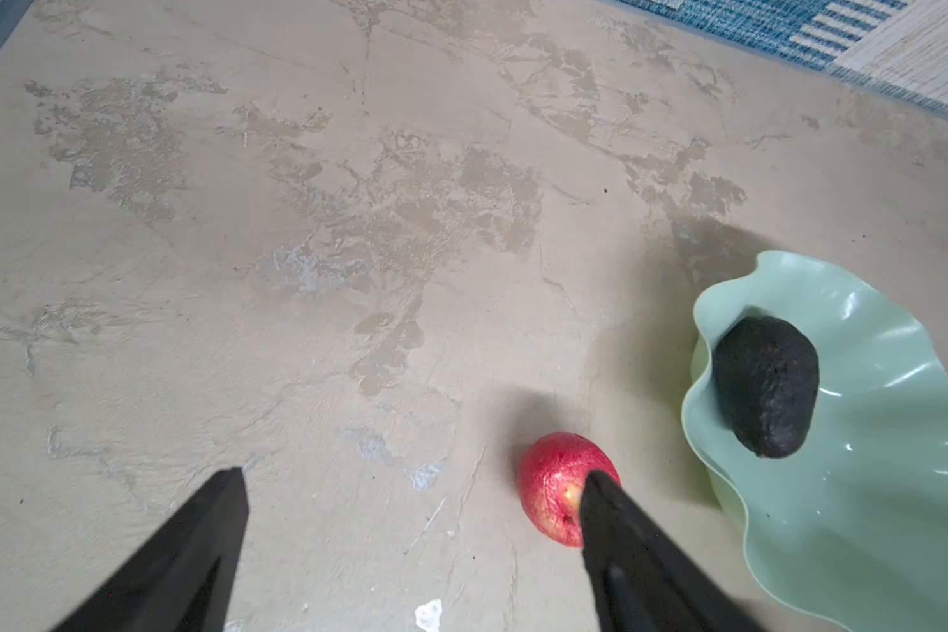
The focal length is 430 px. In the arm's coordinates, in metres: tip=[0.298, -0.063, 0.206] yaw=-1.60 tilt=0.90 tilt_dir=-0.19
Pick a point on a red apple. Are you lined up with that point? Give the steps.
Red apple: pixel (558, 462)
Spot straight below the gripper: (343, 471)
Error right in the picture ≈ 0.118 m
Error up in the picture ≈ 0.004 m
Picture right, in the arm's axes = (cos(yaw), sin(yaw)) = (cos(-1.60), sin(-1.60)) = (-0.029, -1.000)
Picture up, in the arm's axes = (-sin(yaw), cos(yaw)) = (1.000, -0.029)
Move = error right × picture right + error up × picture up = 0.118 × (-0.029, -1.000) + 0.004 × (1.000, -0.029) = (0.001, -0.118) m
Target = tip + move = (0.298, -0.063) + (0.001, -0.118) = (0.299, -0.181) m
Distance to move = √(0.001² + (-0.118)²) = 0.118 m
Lined up (within 0.02 m)? 0.118 ≥ 0.02, so no
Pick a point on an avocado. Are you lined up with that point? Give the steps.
Avocado: pixel (767, 364)
Spot straight below the gripper: (343, 471)
Error right in the picture ≈ 0.278 m
Error up in the picture ≈ 0.060 m
Picture right, in the arm's axes = (cos(yaw), sin(yaw)) = (cos(-1.60), sin(-1.60)) = (-0.029, -1.000)
Picture up, in the arm's axes = (-sin(yaw), cos(yaw)) = (1.000, -0.029)
Move = error right × picture right + error up × picture up = 0.278 × (-0.029, -1.000) + 0.060 × (1.000, -0.029) = (0.052, -0.280) m
Target = tip + move = (0.298, -0.063) + (0.052, -0.280) = (0.350, -0.343) m
Distance to move = √(0.052² + (-0.280)²) = 0.285 m
Lined up (within 0.02 m)? 0.285 ≥ 0.02, so no
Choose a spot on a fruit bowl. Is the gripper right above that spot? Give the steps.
Fruit bowl: pixel (869, 518)
Spot straight below the gripper: (343, 471)
Error right in the picture ≈ 0.367 m
Error up in the picture ≈ -0.030 m
Picture right, in the arm's axes = (cos(yaw), sin(yaw)) = (cos(-1.60), sin(-1.60)) = (-0.029, -1.000)
Picture up, in the arm's axes = (-sin(yaw), cos(yaw)) = (1.000, -0.029)
Move = error right × picture right + error up × picture up = 0.367 × (-0.029, -1.000) + (-0.030) × (1.000, -0.029) = (-0.041, -0.366) m
Target = tip + move = (0.298, -0.063) + (-0.041, -0.366) = (0.257, -0.429) m
Distance to move = √((-0.041)² + (-0.366)²) = 0.368 m
Lined up (within 0.02 m)? 0.368 ≥ 0.02, so no
